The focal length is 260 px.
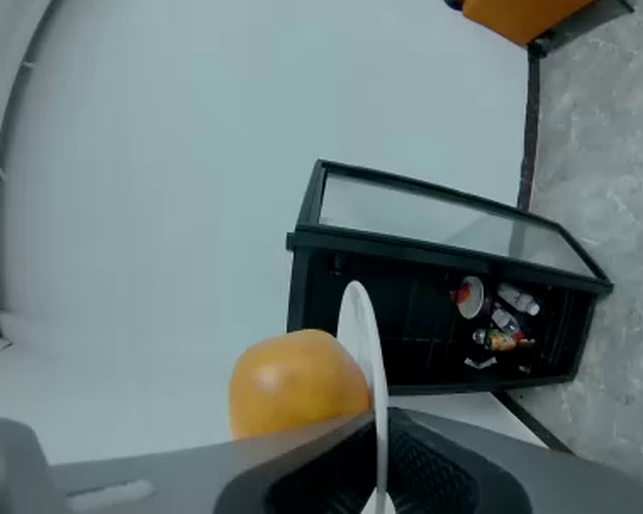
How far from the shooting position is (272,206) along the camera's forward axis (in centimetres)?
98.3

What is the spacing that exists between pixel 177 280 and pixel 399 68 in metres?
1.23

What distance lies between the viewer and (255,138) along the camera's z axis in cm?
96.4

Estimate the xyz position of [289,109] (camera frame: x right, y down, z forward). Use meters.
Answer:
(-0.139, -0.563, 0.952)

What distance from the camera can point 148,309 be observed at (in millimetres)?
1010

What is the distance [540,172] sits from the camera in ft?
3.03

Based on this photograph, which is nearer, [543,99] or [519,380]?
[519,380]

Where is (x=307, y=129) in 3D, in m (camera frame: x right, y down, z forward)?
(-0.064, -0.483, 0.958)

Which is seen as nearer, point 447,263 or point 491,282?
point 447,263

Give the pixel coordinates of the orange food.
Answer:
[292, 382]

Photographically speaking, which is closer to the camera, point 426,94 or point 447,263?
point 447,263

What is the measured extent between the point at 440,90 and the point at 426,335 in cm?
102.2

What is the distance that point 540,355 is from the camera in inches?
25.73

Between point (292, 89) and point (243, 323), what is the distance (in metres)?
0.93

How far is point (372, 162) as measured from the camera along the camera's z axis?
0.97 m

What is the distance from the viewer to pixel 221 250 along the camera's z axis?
1.00 meters

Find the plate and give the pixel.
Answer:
(375, 370)

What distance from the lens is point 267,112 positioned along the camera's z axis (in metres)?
0.95

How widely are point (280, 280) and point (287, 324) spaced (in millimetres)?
437
